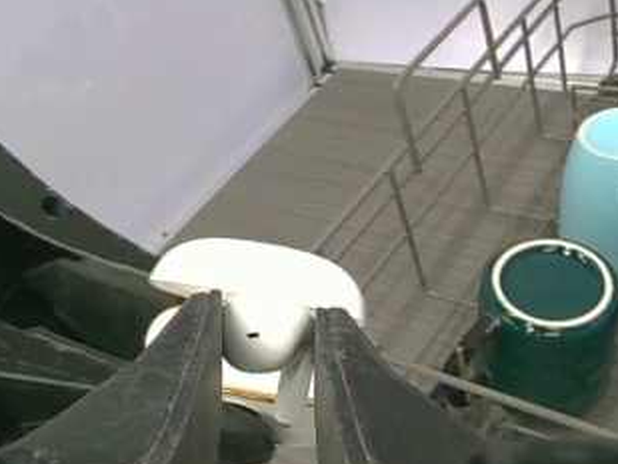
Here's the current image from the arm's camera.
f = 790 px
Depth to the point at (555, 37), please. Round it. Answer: 79 cm
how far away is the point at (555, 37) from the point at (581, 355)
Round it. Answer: 44 cm
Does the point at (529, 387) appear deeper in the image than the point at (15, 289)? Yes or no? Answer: yes
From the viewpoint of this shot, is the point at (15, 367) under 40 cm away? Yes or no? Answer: yes
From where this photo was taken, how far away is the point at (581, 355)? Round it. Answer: 45 cm
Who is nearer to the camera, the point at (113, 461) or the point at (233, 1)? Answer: the point at (113, 461)
